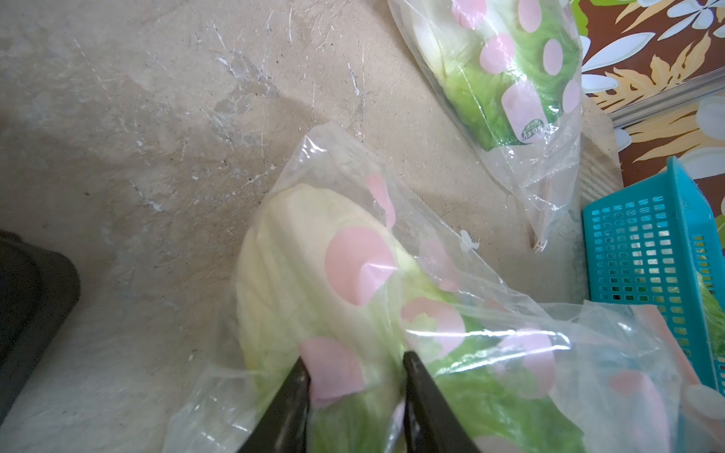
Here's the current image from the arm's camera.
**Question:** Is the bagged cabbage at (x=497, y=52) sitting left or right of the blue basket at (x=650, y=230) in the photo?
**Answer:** Left

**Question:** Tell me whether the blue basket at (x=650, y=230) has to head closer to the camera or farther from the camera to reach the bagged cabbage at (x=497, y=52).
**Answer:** Closer

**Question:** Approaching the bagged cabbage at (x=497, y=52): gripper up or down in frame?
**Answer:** Up

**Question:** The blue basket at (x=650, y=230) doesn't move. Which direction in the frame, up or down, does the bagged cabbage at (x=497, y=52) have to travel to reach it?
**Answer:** Down

